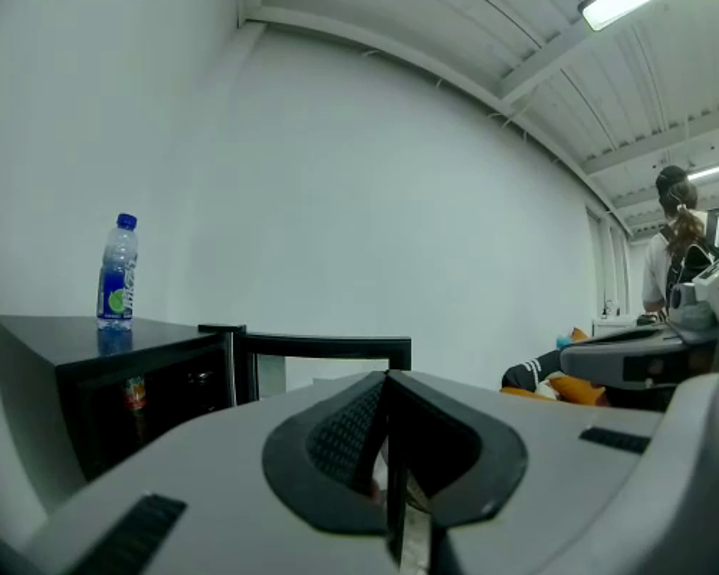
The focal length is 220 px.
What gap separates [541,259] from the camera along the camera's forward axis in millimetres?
1370

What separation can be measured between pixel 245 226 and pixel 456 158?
1.257m

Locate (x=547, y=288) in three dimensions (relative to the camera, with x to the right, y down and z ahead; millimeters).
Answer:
(1486, 47, 1378)

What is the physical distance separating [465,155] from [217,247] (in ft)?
4.887

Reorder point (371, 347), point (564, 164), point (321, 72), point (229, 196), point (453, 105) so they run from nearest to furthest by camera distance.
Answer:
point (371, 347) → point (229, 196) → point (321, 72) → point (453, 105) → point (564, 164)

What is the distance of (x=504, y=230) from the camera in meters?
1.235

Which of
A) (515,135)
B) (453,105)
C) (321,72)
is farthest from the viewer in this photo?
(515,135)

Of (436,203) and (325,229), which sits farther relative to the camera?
(436,203)

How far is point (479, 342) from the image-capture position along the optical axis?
1127mm

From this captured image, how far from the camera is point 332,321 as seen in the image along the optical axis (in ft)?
2.943

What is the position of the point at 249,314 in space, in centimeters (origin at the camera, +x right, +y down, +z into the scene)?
(-42.3, 10.8, 80.5)

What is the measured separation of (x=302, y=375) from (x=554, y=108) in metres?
2.791

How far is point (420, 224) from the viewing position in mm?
1034

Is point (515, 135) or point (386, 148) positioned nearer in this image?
point (386, 148)

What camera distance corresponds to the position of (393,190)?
3.263 feet

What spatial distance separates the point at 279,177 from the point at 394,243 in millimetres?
596

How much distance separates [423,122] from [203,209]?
129.0cm

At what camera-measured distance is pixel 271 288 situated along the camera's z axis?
83.0cm

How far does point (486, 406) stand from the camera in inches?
2.74

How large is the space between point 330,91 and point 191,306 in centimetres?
124.2

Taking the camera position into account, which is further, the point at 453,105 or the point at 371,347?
the point at 453,105

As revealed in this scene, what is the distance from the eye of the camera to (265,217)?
2.699 ft

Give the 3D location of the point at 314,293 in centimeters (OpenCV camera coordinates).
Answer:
(-18.3, 2.8, 87.9)
